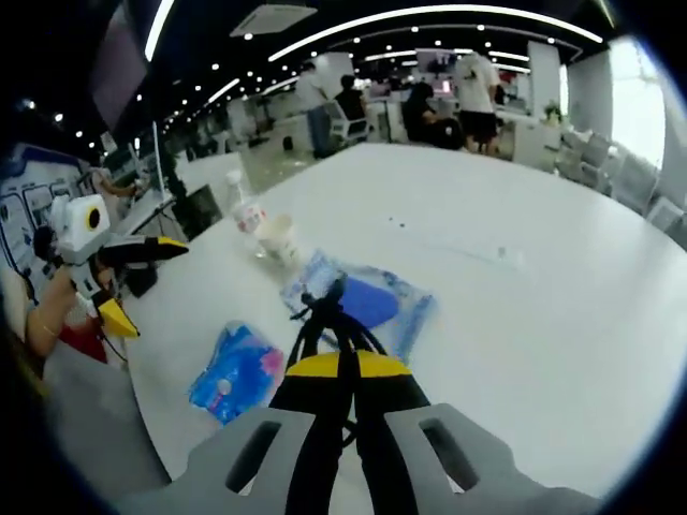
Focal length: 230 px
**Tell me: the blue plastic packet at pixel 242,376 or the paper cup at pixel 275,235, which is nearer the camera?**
The blue plastic packet

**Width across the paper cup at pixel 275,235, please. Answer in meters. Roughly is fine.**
0.05 m

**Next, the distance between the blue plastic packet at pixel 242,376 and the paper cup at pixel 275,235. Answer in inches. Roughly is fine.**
9 in

